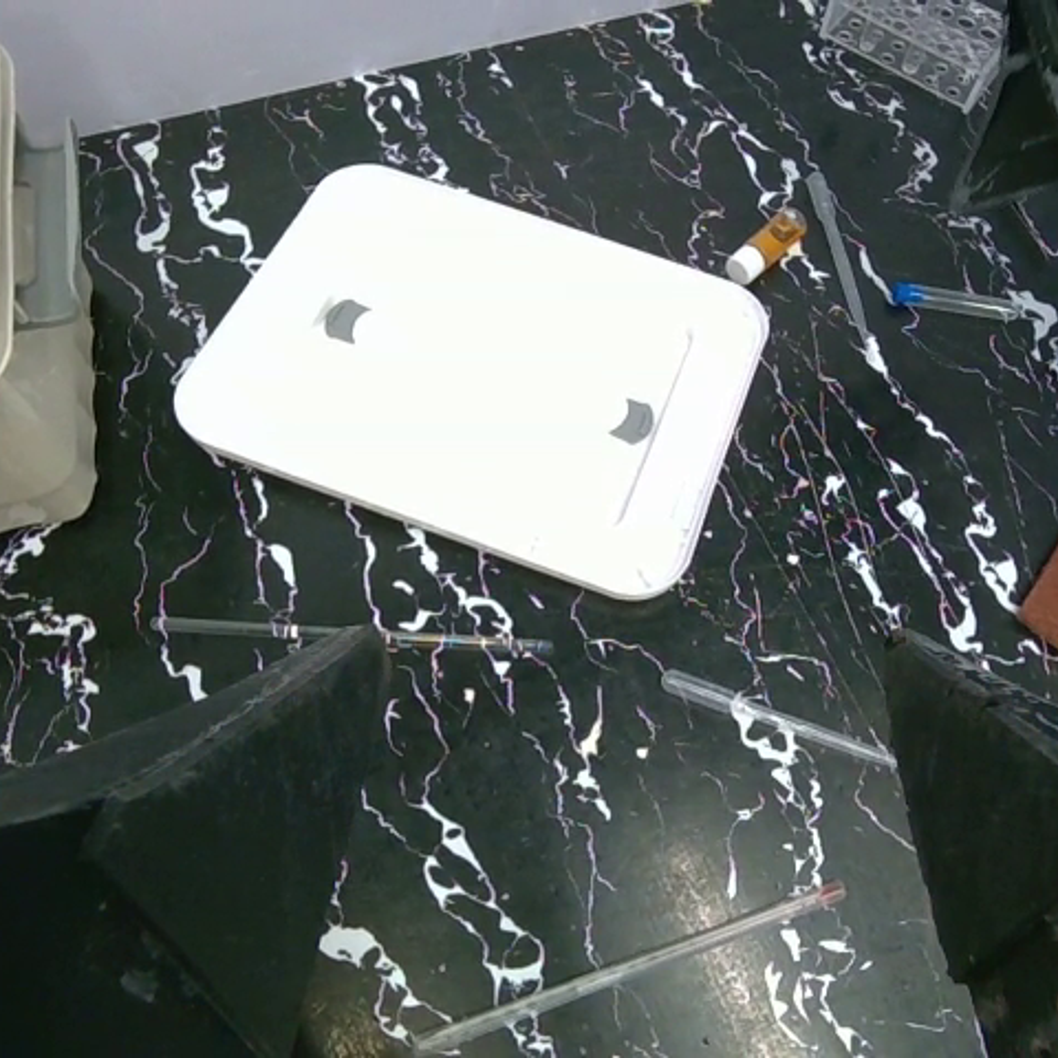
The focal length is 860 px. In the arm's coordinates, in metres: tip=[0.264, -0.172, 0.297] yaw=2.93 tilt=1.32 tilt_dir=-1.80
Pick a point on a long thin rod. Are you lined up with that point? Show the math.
Long thin rod: at (629, 968)
Where the gripper would land if lowered straight down: (571, 844)
Offset right in the picture ≈ 0.028 m
Offset up in the picture ≈ -0.053 m
Picture right, in the arm's axes = (cos(yaw), sin(yaw)) = (cos(2.93), sin(2.93)) = (-0.978, 0.210)
Picture up, in the arm's axes = (-sin(yaw), cos(yaw)) = (-0.210, -0.978)
Move = offset right × picture right + offset up × picture up = 0.028 × (-0.978, 0.210) + (-0.053) × (-0.210, -0.978) = (-0.016, 0.058) m
Goal = tip + move = (0.264, -0.172) + (-0.016, 0.058) = (0.248, -0.114) m
Length of the move = √((-0.016)² + 0.058²) = 0.060 m
Lined up (within 0.02 m)? 0.060 ≥ 0.02, so no
